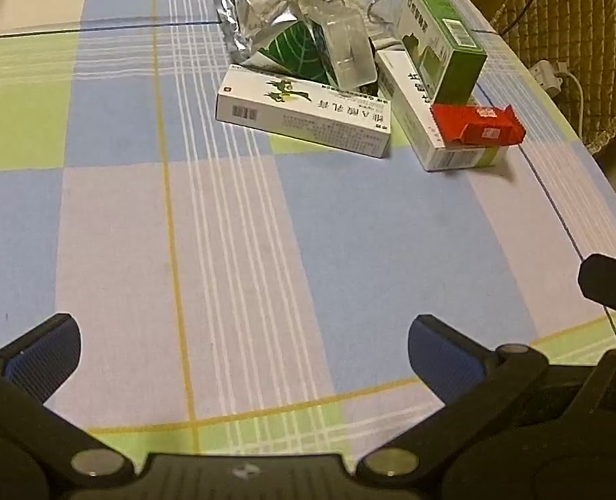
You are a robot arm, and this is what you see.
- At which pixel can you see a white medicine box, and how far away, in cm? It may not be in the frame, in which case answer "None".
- column 304, row 111, 33.8 centimetres
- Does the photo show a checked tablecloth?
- Yes
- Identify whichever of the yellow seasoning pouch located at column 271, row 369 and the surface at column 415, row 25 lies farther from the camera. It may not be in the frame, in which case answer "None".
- None
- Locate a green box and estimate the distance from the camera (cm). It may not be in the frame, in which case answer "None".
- column 442, row 44, 34.1 centimetres
